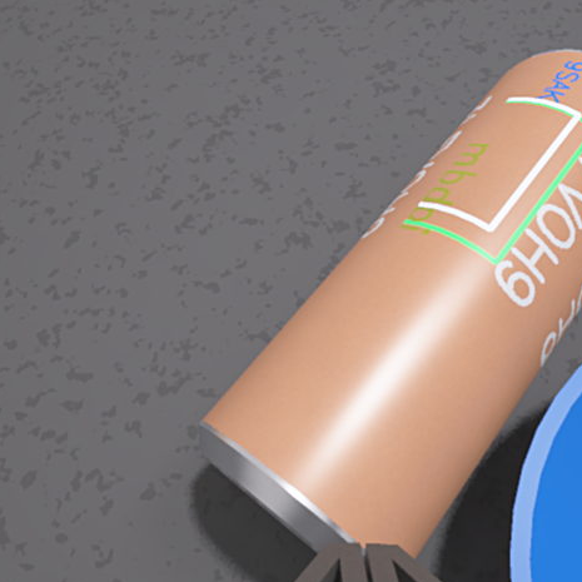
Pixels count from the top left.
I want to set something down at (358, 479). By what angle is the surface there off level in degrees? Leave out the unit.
26
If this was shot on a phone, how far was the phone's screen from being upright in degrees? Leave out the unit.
57
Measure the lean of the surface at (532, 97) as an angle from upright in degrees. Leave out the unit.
73
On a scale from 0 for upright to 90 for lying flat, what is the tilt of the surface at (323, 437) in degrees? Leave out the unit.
85
